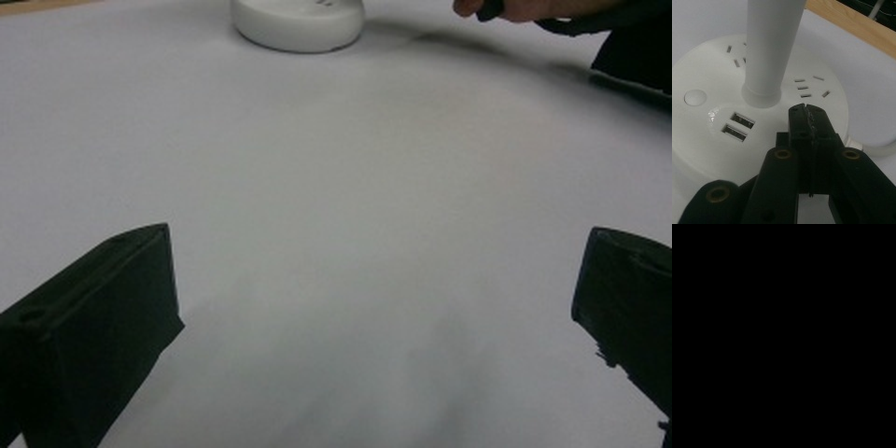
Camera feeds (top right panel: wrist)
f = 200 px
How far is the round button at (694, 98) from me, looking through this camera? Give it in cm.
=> 11.4 centimeters
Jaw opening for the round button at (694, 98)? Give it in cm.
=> 1.2 centimeters
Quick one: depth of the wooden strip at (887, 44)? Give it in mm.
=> 276 millimeters
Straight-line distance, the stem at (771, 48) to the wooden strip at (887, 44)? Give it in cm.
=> 24.6 centimeters
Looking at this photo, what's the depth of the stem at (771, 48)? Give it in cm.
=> 8.8 centimeters
